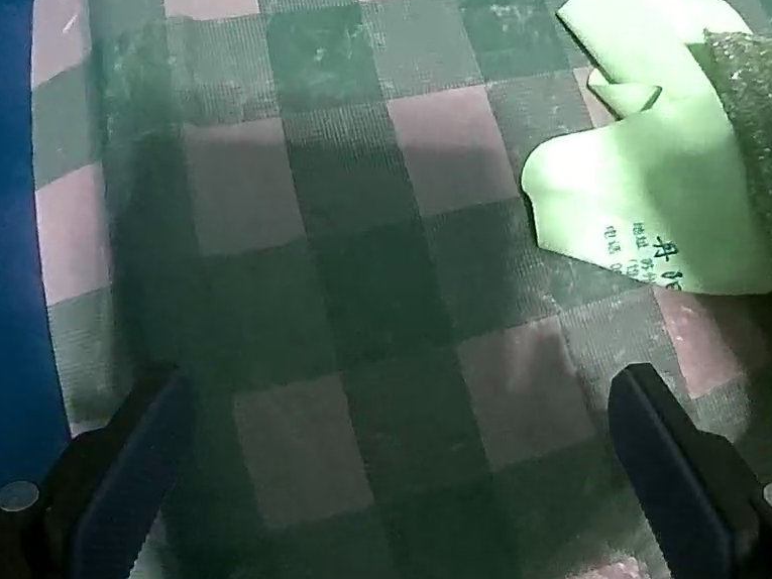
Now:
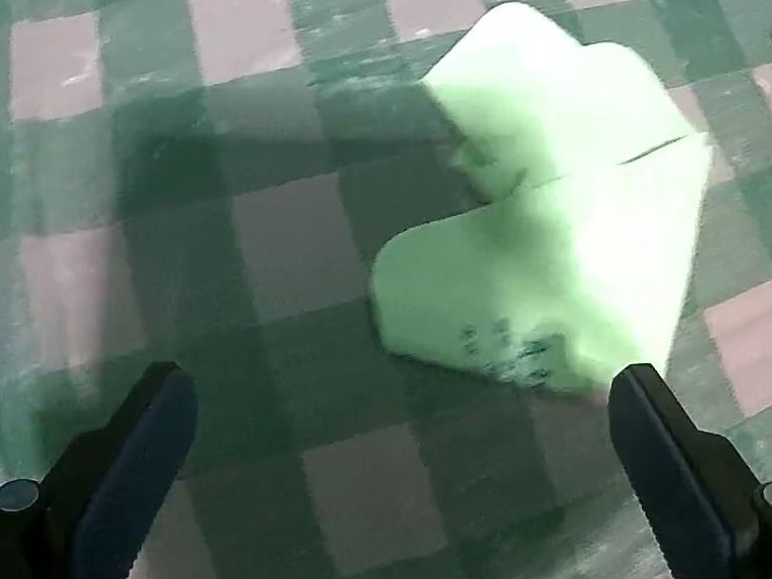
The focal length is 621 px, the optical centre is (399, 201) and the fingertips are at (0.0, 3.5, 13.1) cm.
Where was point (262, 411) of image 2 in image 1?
[421, 301]
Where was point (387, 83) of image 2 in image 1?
[526, 12]
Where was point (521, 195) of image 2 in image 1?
[654, 112]
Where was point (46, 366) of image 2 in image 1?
[199, 251]
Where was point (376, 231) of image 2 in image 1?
[524, 138]
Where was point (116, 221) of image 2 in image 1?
[275, 116]
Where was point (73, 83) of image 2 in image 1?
out of view
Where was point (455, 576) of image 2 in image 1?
[600, 468]
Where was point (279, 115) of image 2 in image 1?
[430, 32]
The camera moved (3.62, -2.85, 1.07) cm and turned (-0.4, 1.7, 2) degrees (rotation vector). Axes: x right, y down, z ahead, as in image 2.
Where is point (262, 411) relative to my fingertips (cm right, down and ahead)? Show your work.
In image 1: (421, 301)
Lens distortion: small
Corrected for the turn = (421, 301) rotated by (0.4, -1.7, -2) degrees = (406, 296)
Parallax in x = 406 − 262 = 144 px
Pixels from centre = 406 − 399 = 7 px
Depth = (focal length × move right − pixels from centre × move ahead) / parallax = (621 × 3.62 − 7 × 1.07) / 144 = (2248.02 − 7.49) / 144 = 2240.53 / 144 = 15.6 cm
Right of the camera ≈ -3.6 cm
Down from the camera ≈ 5.6 cm
Offset = (right, down, depth) − fingertips = (-3.6, 5.6, 15.6) − (0.0, 3.5, 13.1) = (-3.6, 2.1, 2.5) cm
Between the fingers? no
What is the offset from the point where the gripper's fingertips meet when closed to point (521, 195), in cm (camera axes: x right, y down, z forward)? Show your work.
In image 1: (654, 112)
Lens distortion: too large to triangulate
Depth by eye ≈ 16.2 cm
Right of the camera = (x − centre x) × depth / focal length = (521 − 399) × 16.2 / 621 = 3.2 cm
Down from the camera = (y − centre y) × depth / focal length = (195 − 201) × 16.2 / 621 = -0.2 cm
Offset = (right, down, depth) − fingertips = (3.2, -0.2, 16.2) − (0.0, 3.5, 13.1) = (3.2, -3.7, 3.1) cm
Between the fingers? no
